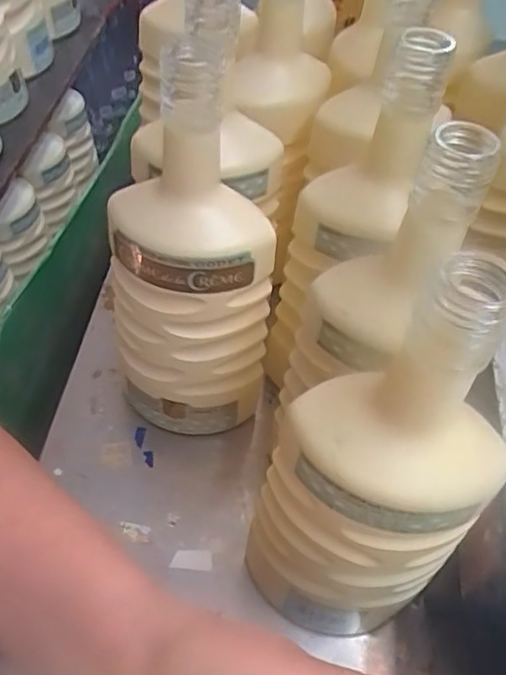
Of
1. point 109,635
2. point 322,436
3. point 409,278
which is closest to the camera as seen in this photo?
point 109,635

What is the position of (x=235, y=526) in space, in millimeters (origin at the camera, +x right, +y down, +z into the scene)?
(-13, 136, 393)

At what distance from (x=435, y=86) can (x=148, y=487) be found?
301mm

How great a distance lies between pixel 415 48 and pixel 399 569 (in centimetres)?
26.0

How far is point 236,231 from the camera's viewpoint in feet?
1.10

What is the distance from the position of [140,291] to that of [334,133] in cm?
19.1

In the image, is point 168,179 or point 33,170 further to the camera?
point 33,170

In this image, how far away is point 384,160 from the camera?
38.8 cm

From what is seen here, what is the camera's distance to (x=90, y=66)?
46.08 inches

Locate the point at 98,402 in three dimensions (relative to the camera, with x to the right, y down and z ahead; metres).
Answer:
(-0.124, 0.054, 0.454)

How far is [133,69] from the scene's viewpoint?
4.038 ft

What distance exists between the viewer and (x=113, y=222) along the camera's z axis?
34.3cm

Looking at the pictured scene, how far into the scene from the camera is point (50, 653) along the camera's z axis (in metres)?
0.22

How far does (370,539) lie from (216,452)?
20.3 cm

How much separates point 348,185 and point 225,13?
0.367 ft

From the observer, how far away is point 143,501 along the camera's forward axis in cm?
40.0

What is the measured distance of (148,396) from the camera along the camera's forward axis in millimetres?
423

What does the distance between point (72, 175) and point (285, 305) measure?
584 millimetres

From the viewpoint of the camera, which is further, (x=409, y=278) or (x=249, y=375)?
(x=249, y=375)

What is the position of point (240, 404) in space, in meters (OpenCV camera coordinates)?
(-0.010, 0.053, 0.434)

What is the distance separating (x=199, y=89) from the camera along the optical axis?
30.1 centimetres

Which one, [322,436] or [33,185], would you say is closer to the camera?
[322,436]

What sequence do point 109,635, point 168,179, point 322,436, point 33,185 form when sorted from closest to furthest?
point 109,635, point 322,436, point 168,179, point 33,185
